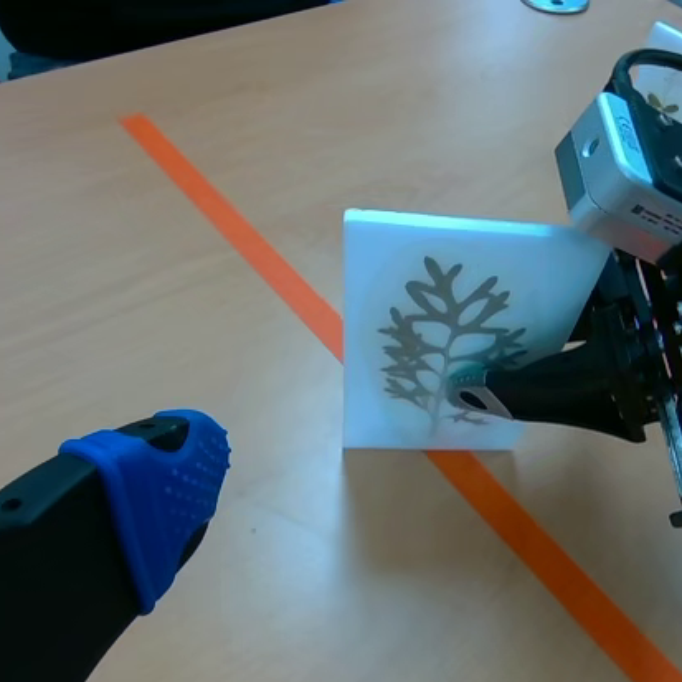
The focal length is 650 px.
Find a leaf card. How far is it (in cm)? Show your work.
Position in the image: (448, 296)
Edge pixels: (345, 329), (572, 329)
Size in pixels = 572 - 345 = 227 px
Physical size ≈ 9.0 cm
Depth = focal length · physical size / size in pixels = 650 · 9.0 / 227 = 25.8 cm
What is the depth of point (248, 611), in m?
0.28
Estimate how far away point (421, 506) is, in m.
0.32
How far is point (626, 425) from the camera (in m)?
0.25
